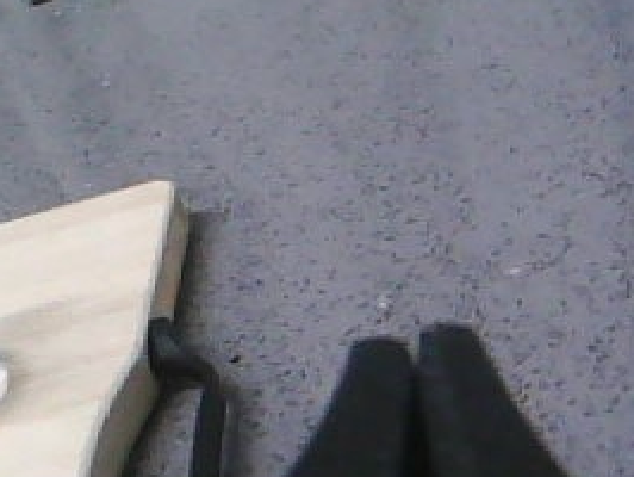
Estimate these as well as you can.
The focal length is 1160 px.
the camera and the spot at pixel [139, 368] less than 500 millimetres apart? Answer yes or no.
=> Yes.
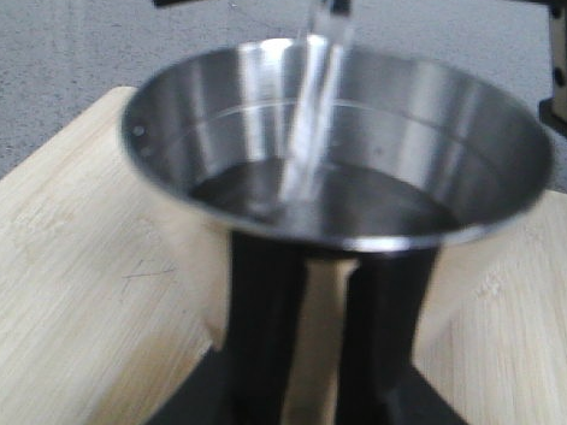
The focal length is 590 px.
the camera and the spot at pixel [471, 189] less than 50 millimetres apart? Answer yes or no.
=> No.
